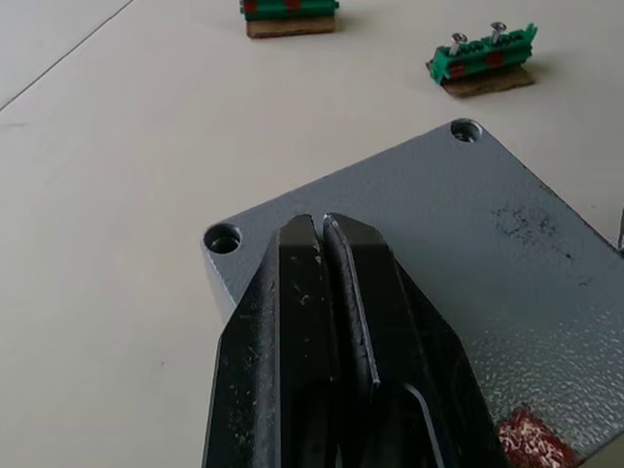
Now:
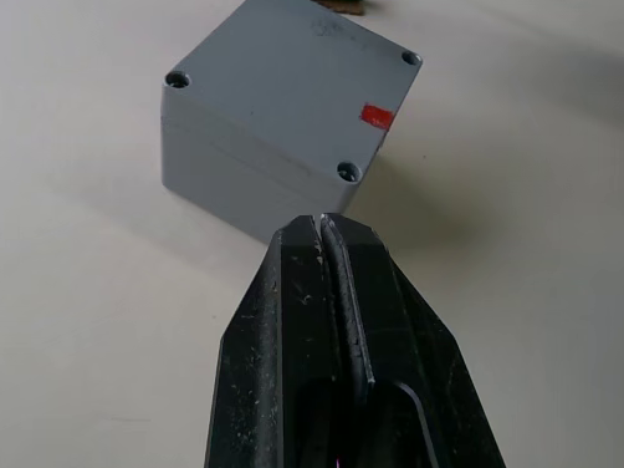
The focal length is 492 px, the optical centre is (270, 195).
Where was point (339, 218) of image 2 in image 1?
on the gripper
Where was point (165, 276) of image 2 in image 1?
out of view
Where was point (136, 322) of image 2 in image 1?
out of view
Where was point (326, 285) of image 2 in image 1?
on the gripper
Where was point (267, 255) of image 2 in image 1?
on the gripper
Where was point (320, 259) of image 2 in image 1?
on the gripper
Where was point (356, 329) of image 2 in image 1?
on the gripper
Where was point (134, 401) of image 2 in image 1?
out of view
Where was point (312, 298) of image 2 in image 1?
on the gripper
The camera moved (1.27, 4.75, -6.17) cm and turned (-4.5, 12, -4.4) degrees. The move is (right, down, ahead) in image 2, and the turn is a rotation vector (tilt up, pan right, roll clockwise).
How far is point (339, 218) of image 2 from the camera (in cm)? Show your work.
In image 1: it moves with the camera, so can't triangulate
Depth ≈ 8.8 cm
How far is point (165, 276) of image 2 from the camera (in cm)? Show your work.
In image 1: out of view, so can't triangulate
Depth ≈ 18.2 cm
